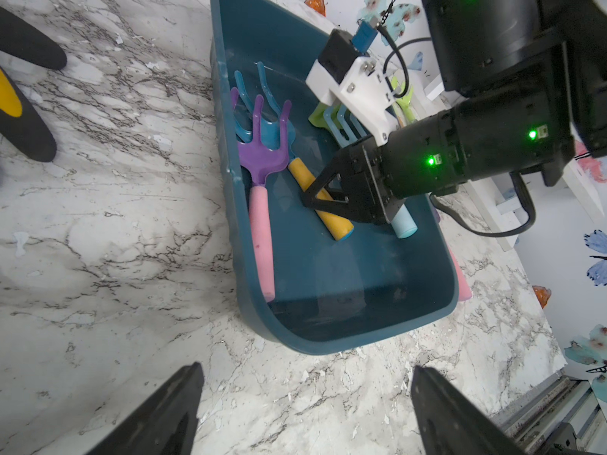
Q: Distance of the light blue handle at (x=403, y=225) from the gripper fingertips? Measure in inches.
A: 9.9 inches
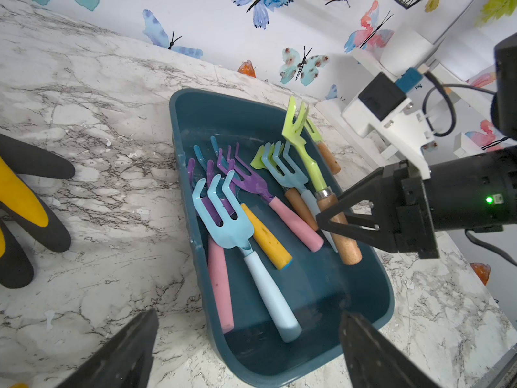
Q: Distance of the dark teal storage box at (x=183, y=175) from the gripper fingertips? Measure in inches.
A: 6.7 inches
